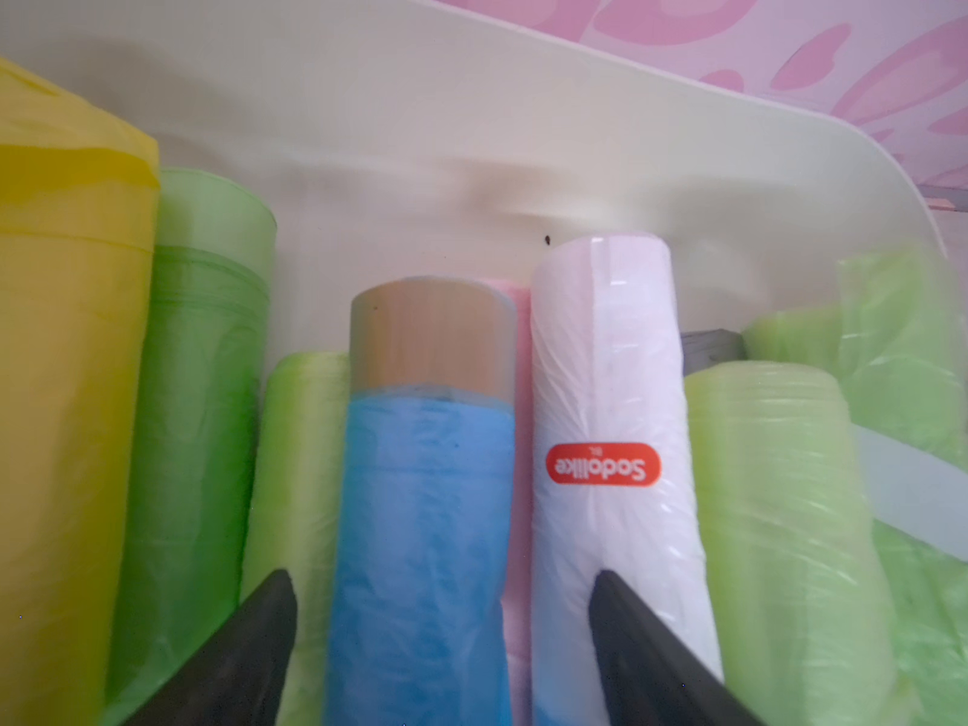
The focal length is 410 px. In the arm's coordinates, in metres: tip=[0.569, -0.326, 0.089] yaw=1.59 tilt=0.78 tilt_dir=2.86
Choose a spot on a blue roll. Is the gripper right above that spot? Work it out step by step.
Blue roll: at (420, 490)
Spot straight below the gripper: (442, 591)
Offset right in the image ≈ -0.009 m
Offset up in the image ≈ 0.022 m
Image right, in the arm's axes = (cos(yaw), sin(yaw)) = (cos(1.59), sin(1.59)) = (-0.019, 1.000)
Image up, in the arm's axes = (-sin(yaw), cos(yaw)) = (-1.000, -0.019)
Move = offset right · image right + offset up · image up = -0.009 · (-0.019, 1.000) + 0.022 · (-1.000, -0.019) = (-0.022, -0.009) m
New position = tip + move = (0.569, -0.326) + (-0.022, -0.009) = (0.547, -0.335) m
Distance to move = √((-0.022)² + (-0.009)²) = 0.024 m
Lined up (within 0.02 m)? 0.024 ≥ 0.02, so no
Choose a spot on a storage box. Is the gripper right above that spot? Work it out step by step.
Storage box: at (440, 126)
Spot straight below the gripper: (442, 591)
Offset right in the image ≈ 0.007 m
Offset up in the image ≈ 0.151 m
Image right, in the arm's axes = (cos(yaw), sin(yaw)) = (cos(1.59), sin(1.59)) = (-0.019, 1.000)
Image up, in the arm's axes = (-sin(yaw), cos(yaw)) = (-1.000, -0.019)
Move = offset right · image right + offset up · image up = 0.007 · (-0.019, 1.000) + 0.151 · (-1.000, -0.019) = (-0.151, 0.004) m
New position = tip + move = (0.569, -0.326) + (-0.151, 0.004) = (0.418, -0.322) m
Distance to move = √((-0.151)² + 0.004²) = 0.151 m
Lined up (within 0.02 m)? 0.151 ≥ 0.02, so no
